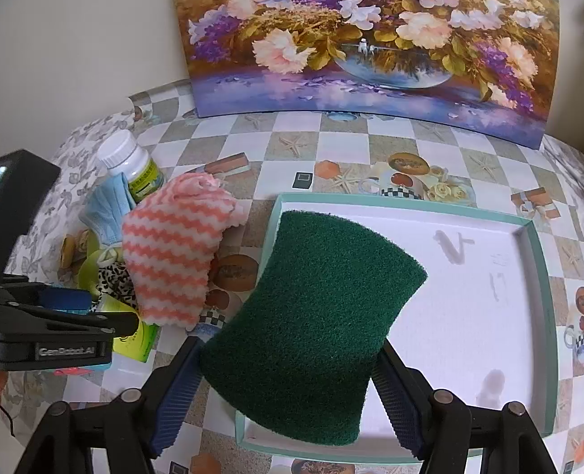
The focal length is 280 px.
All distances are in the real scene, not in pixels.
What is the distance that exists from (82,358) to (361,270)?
0.145 metres

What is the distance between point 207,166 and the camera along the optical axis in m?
0.354

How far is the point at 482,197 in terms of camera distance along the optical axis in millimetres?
278

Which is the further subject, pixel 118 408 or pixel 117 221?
pixel 117 221

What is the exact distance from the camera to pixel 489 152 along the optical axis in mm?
316

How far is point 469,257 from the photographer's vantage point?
0.242 meters

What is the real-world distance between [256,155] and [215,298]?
0.636 ft

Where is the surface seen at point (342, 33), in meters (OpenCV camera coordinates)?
(0.070, -0.279, 0.297)

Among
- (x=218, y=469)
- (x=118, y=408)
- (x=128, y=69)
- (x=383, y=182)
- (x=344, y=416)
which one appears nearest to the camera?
(x=118, y=408)

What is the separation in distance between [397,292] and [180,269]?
18.7 cm

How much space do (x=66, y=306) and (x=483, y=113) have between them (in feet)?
1.845

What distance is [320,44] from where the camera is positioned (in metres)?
0.314

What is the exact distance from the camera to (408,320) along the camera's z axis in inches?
8.67

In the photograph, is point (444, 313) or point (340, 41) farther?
point (340, 41)

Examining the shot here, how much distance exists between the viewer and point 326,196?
266 mm

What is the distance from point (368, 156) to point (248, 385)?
302 mm

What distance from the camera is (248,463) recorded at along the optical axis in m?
0.173

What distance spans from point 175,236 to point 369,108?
319mm

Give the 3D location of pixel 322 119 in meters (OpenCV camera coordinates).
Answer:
(0.044, -0.171, 0.375)

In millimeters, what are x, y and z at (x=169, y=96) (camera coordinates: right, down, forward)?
(-228, -276, 442)

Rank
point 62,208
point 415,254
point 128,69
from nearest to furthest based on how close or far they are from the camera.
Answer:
point 415,254 → point 62,208 → point 128,69

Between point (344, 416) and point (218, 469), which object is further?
point (218, 469)

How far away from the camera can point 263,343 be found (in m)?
0.103
